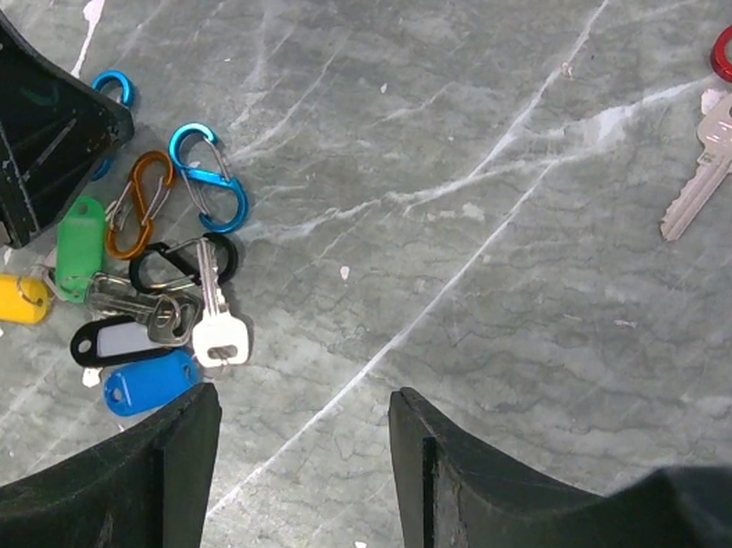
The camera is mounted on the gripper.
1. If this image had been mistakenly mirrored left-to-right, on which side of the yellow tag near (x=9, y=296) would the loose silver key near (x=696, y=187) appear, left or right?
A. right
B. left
B. left
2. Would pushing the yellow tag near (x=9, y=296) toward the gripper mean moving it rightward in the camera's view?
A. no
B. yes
B. yes
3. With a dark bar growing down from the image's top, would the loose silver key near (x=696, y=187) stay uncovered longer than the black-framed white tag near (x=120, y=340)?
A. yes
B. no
B. no
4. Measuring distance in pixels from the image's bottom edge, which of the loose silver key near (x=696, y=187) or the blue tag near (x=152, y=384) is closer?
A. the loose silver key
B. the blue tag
B. the blue tag
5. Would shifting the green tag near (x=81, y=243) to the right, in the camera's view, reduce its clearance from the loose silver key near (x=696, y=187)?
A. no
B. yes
B. yes
